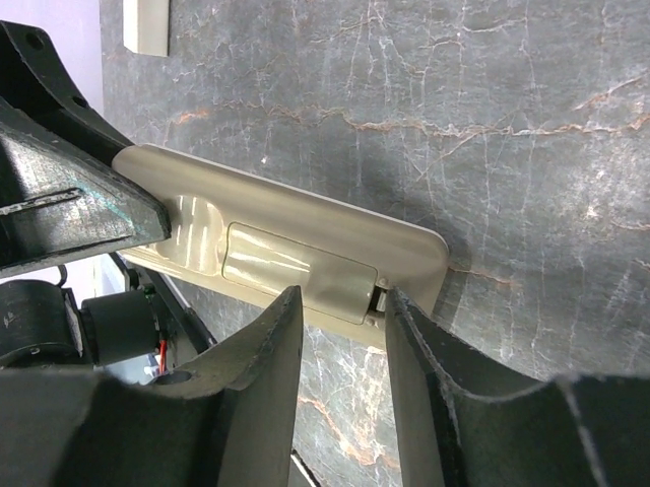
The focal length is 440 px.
dist the point at column 576, row 172 to the point at column 26, row 334 (centimeters)?

37.3 cm.

dist the point at column 424, row 349 to the point at column 310, row 56 (centimeters)?

16.3 cm.

dist the point at column 210, row 380 to the point at column 9, row 133 (centimeters)?

13.8 cm.

Find the distance between the point at column 19, row 318 and the camera. (Unit: centimeters)

34.3 cm.

Quick one: the point at column 210, row 380 or the point at column 310, row 56, which is farther out from the camera?

The point at column 310, row 56.

The point at column 26, row 334 and the point at column 424, row 349: which is further from the camera?

The point at column 26, row 334.

